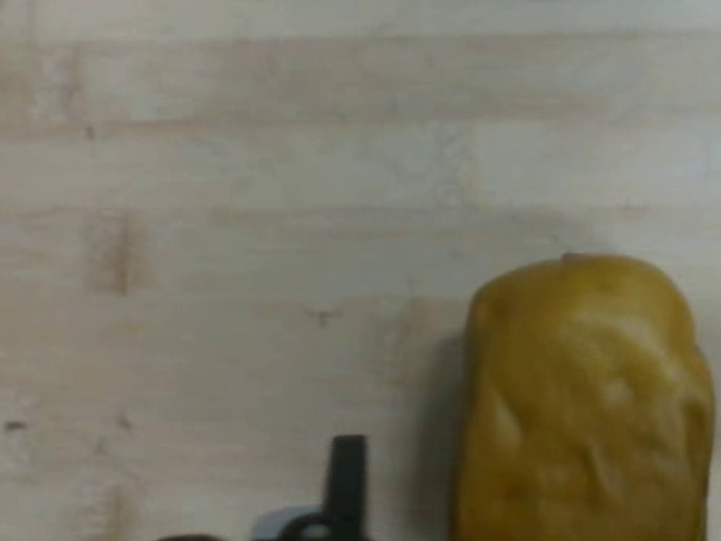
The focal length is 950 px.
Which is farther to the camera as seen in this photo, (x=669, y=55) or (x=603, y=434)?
(x=669, y=55)

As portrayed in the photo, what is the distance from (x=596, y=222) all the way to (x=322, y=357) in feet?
0.252

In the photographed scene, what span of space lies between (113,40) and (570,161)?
5.00 inches

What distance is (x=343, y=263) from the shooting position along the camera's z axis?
24.3 cm

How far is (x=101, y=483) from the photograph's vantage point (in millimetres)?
238

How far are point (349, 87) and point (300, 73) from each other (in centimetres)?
1.4

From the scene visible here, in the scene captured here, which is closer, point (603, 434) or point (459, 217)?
point (603, 434)

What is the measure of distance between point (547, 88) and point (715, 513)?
0.371 feet

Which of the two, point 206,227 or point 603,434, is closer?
point 603,434

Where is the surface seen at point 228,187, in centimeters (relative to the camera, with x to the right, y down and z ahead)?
(-3.4, -2.2, 25.1)

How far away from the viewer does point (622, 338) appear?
0.584 feet

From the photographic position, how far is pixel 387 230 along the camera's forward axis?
0.798 ft

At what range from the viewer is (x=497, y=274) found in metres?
0.236

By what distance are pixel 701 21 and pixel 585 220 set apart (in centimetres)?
6.1

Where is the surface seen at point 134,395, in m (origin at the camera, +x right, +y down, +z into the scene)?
(-0.057, 0.031, 0.242)

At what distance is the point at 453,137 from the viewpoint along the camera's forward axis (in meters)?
0.247

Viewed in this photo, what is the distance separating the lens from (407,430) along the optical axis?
0.231 metres

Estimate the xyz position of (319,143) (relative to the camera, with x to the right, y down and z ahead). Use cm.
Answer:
(-1.1, -3.3, 25.1)

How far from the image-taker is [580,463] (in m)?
0.174

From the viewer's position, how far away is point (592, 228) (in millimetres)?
237
